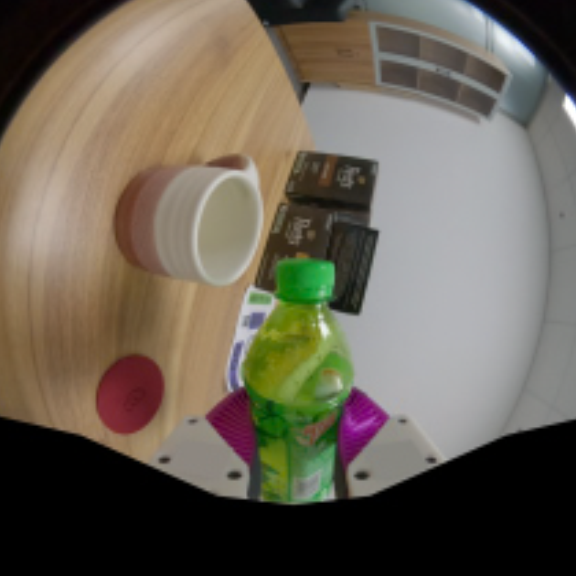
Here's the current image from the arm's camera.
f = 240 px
Q1. From where this photo was taken, how far away is the grey floor at (x=467, y=229)?
A1. About 1.249 metres.

Q2. camera to the green-capped bottle at (x=300, y=366) distance pls
A2. About 0.095 metres.

Q3. For this image, determine the depth of pixel (x=144, y=322).
A3. About 0.178 metres.

Q4. Of pixel (x=187, y=374) and pixel (x=193, y=423), which one is farther from the camera?
A4. Pixel (x=187, y=374).

Q5. Which is further off, pixel (x=440, y=196) or the pink mug at (x=196, y=223)?
A5. Pixel (x=440, y=196).

